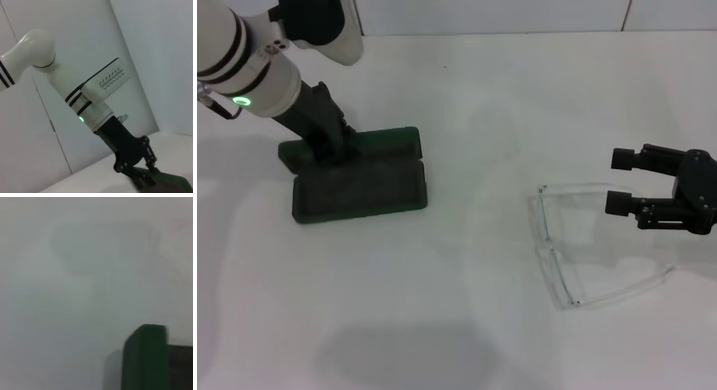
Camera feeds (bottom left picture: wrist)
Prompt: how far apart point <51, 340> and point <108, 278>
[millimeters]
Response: Around 82 millimeters

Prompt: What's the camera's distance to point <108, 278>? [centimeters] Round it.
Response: Around 30 centimeters

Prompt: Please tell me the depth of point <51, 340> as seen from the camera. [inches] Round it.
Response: Around 11 inches

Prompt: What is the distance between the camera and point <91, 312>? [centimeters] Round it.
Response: Around 29 centimeters

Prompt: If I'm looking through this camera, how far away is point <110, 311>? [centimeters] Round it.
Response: Around 29 centimeters

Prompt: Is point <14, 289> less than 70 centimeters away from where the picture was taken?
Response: Yes

